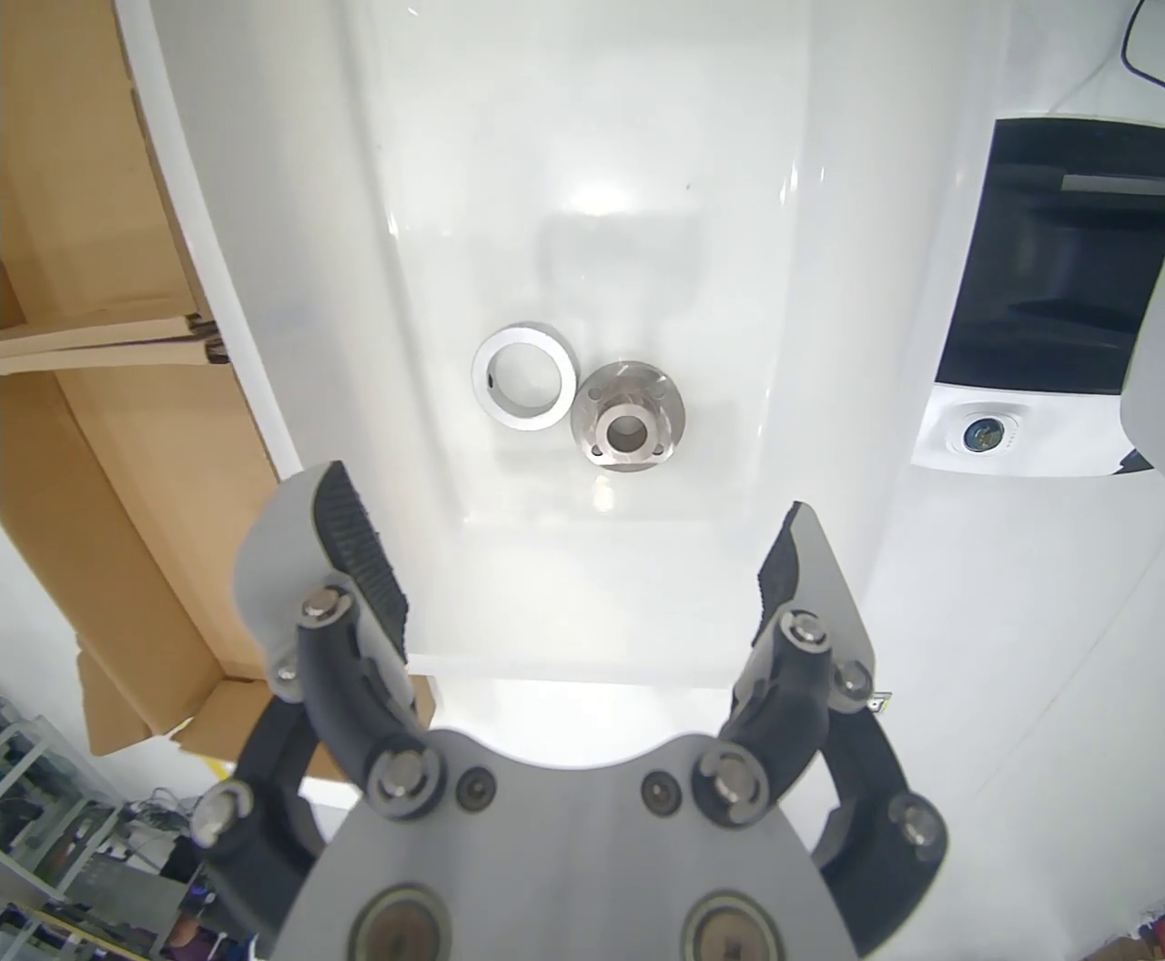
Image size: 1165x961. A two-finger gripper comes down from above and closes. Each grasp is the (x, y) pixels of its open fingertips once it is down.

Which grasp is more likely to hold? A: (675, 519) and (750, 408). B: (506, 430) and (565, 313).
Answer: B

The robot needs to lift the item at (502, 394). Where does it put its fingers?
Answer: [[522, 441], [580, 316]]

